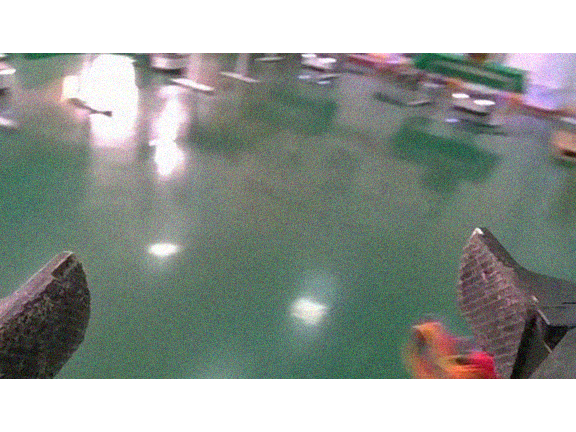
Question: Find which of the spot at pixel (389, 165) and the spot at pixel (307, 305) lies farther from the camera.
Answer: the spot at pixel (389, 165)

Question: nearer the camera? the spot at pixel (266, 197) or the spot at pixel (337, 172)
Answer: the spot at pixel (266, 197)

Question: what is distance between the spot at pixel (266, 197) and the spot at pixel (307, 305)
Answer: 0.96m

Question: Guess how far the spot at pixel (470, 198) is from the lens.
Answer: 3.66m

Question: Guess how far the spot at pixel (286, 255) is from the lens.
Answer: 2.62m

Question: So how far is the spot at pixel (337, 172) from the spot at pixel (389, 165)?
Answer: 0.45m

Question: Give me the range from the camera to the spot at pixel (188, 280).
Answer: 2.31m

